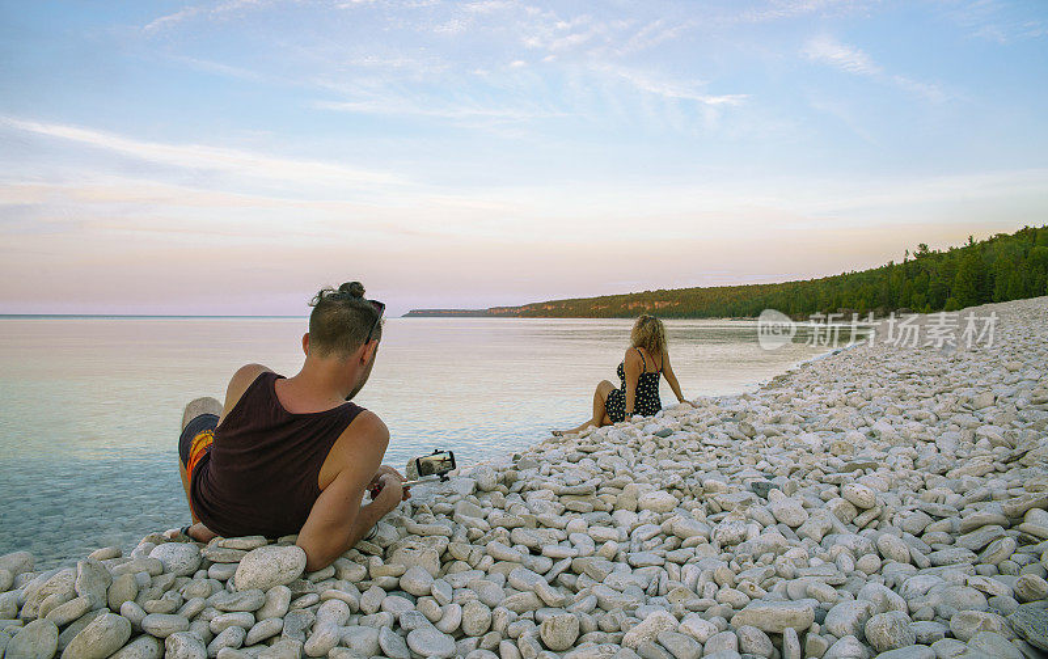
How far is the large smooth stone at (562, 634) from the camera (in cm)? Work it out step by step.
Endpoints: (539, 632), (579, 632)
True size ≈ 17.5 cm
Size in the image = 579 - 539 = 40 px
Focal length ≈ 640 px
Depth = focal length × true size / size in the image = 640 × 17.5 / 40 = 280.0 cm
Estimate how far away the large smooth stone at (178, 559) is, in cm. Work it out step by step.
Endpoints: (148, 557), (202, 557)
True size ≈ 26.6 cm
Size in the image = 202 - 148 = 54 px
Depth = focal length × true size / size in the image = 640 × 26.6 / 54 = 315.3 cm
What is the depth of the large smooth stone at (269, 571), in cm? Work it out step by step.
Endpoints: (236, 568), (305, 568)
True size ≈ 32.4 cm
Size in the image = 305 - 236 = 69 px
Depth = focal length × true size / size in the image = 640 × 32.4 / 69 = 300.5 cm
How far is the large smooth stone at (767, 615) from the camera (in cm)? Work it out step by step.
Endpoints: (732, 618), (815, 617)
True size ≈ 35.4 cm
Size in the image = √((815 - 732)² + (618 - 617)²) = 83 px
Depth = focal length × true size / size in the image = 640 × 35.4 / 83 = 273.0 cm
